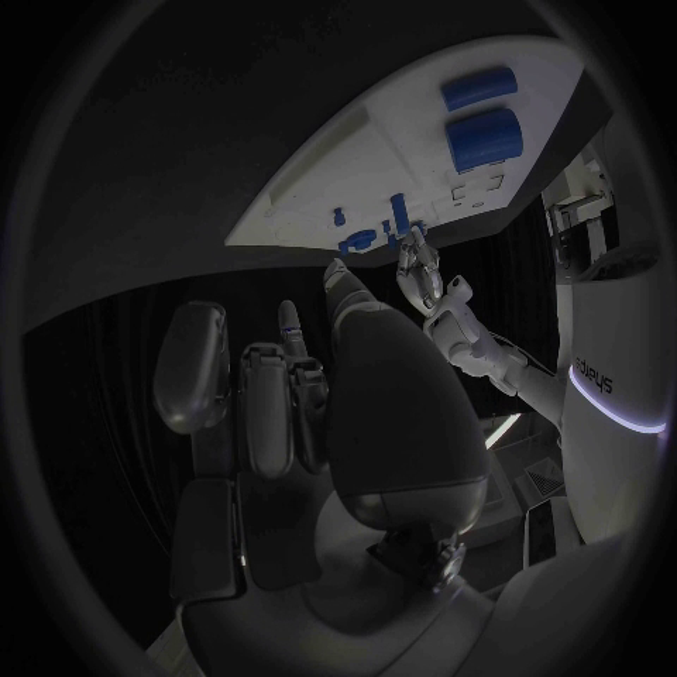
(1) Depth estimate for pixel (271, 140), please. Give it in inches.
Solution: ~4.2 inches
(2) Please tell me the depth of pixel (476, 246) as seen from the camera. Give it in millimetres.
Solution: ~1106 millimetres
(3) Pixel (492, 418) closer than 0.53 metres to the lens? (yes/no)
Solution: no
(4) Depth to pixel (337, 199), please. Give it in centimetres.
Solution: ~17.9 centimetres
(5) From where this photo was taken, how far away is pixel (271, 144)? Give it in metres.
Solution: ~0.111 metres
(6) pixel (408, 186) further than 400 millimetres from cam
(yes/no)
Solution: no
